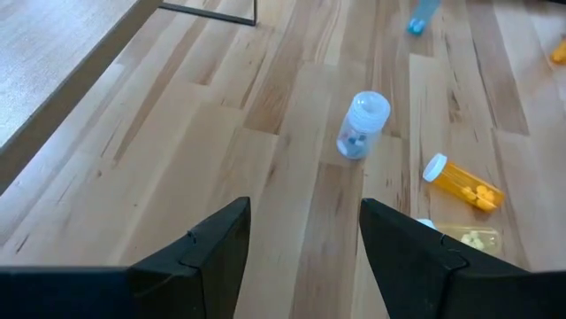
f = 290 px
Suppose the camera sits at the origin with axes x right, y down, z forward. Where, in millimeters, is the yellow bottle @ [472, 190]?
167, 25, 253
